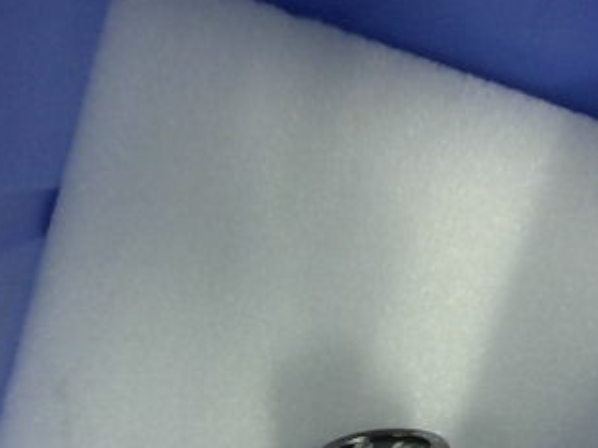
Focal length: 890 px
(1) Less than 0.1 m from the camera: is that where the point at (564, 404) is?
Solution: No
(2) How far is the point at (589, 285) to the point at (564, 404)? Tell me briefly.
Solution: The distance is about 0.031 m.
(3) The point at (195, 204) to the point at (106, 245), how far? Tell me briefly.
Solution: About 0.023 m.
(4) does the point at (195, 204) exceed 0.4 m in distance from the camera
Solution: No
(5) what is distance of the point at (454, 12) to the camera
Tell me briefly.
Solution: Its depth is about 0.194 m.
(6) How far away from the viewer does the point at (106, 245) sit? Tell me briefly.
Solution: Somewhere near 0.216 m.
(7) the depth at the point at (589, 285)? Tell me briefly.
Solution: Roughly 0.215 m.
